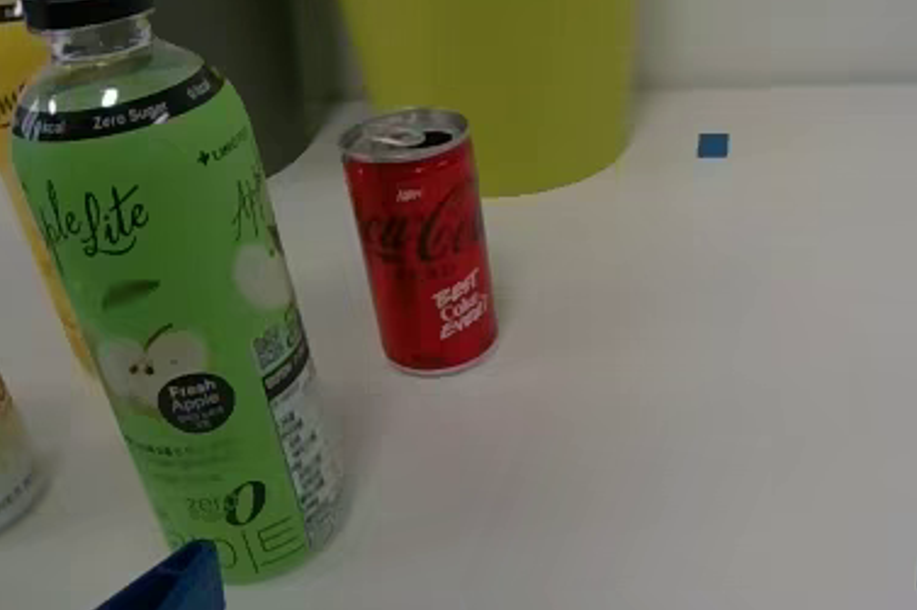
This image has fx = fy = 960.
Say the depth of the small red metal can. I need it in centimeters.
37.7
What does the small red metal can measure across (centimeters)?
5.0
